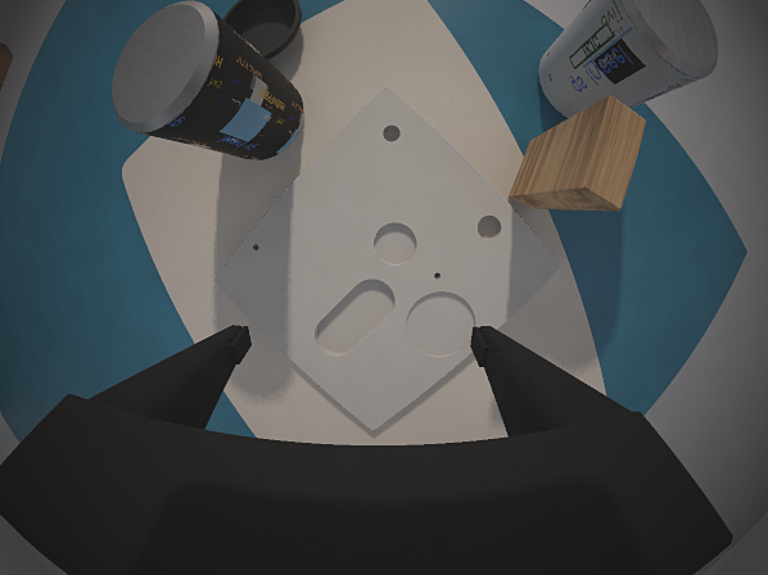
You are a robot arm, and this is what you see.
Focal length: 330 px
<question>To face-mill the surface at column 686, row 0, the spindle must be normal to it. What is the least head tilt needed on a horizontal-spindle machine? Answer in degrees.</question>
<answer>90</answer>
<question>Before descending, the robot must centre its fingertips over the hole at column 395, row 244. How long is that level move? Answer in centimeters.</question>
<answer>3</answer>
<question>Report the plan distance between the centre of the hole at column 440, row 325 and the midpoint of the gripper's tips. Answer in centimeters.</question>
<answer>5</answer>
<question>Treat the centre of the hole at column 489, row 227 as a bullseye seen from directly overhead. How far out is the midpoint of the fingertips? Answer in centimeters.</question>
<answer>8</answer>
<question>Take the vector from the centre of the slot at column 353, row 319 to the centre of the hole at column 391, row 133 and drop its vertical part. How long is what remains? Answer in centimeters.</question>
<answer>13</answer>
